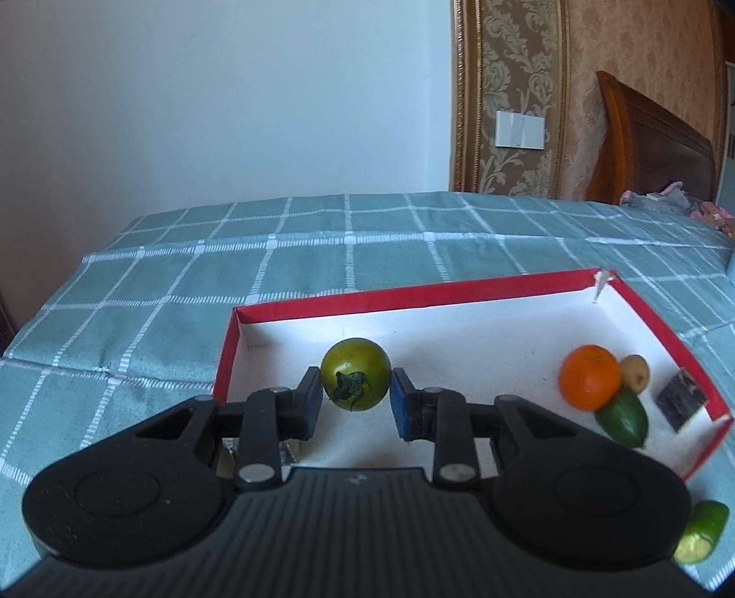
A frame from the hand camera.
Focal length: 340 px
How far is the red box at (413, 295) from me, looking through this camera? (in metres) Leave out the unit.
0.240
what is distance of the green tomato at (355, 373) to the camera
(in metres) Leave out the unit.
0.138
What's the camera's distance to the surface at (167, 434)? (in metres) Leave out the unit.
0.077
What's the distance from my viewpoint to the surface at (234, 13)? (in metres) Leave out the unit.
0.487
